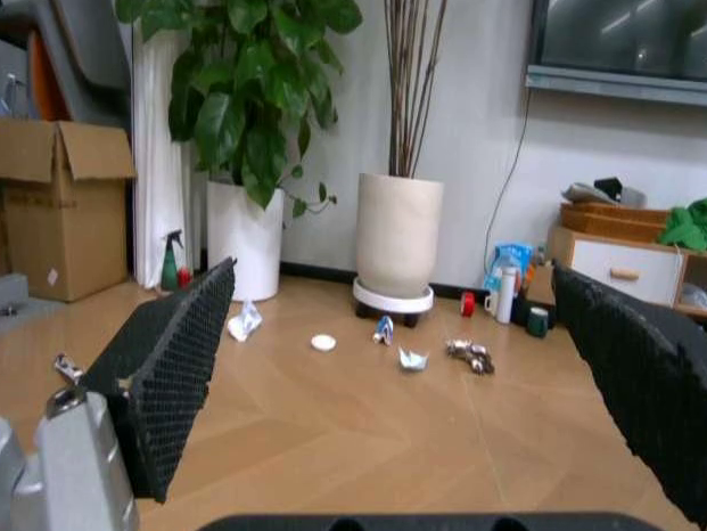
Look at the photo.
Query: How distant is the point at (568, 442) from the point at (503, 220)? Report lengths in m. Digits only.
Result: 1.17
Query: What's the camera depth reading for the point at (235, 63)? Report lengths in m. Digits only.
Result: 1.54
Query: Looking at this photo, what's the depth of the point at (503, 220)? Report lengths in m. Digits only.
Result: 2.03
Query: Relative to the camera, is the point at (339, 160) nearer than the point at (568, 442)? Return a boolean.
Result: False
Query: Roughly how much farther back than the point at (624, 504) is the point at (80, 83)? Report lengths in m. Digits only.
Result: 0.87
Query: Check whether the distance from the camera to the point at (259, 192) exceeds 3 metres. Return a boolean.
Result: False
Query: What's the straight distance from the point at (624, 504) over to the point at (339, 160)? Report lengths in m. Digits only.
Result: 1.69
Query: Roughly how far is the point at (80, 83) from the point at (259, 192) in the actual scene? Report lengths in m. Digits only.
Result: 0.98
